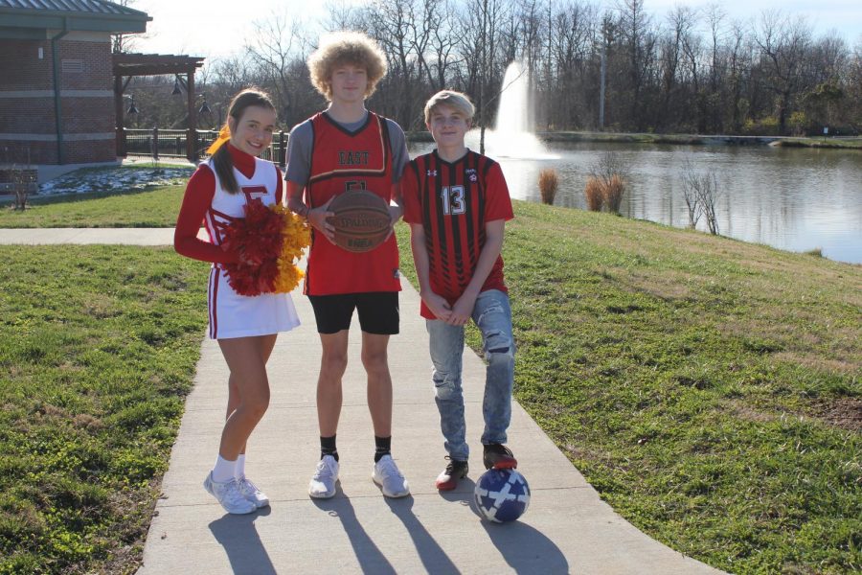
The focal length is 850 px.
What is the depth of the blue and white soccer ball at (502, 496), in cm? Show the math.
Opposite edges: (473, 496), (530, 496)
Actual size ~ 25.0 cm
Size in the image = 530 - 473 = 57 px
Distance = focal length * actual size / size in the image = 850 * 25.0 / 57 = 372.8 cm
